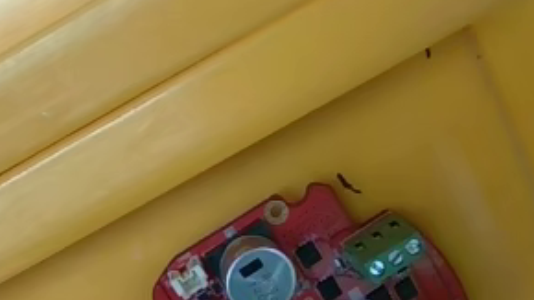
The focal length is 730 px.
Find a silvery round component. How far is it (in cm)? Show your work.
Pixel: (253, 276)
Opposite edges: (221, 276), (295, 276)
Apparent size = 295 - 221 = 74 px
Actual size ≈ 1.8 cm
Depth = focal length × actual size / apparent size = 730 × 1.8 / 74 = 17.8 cm
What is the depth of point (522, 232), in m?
0.19
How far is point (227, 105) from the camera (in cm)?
11.2
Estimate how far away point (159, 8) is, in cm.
10.8
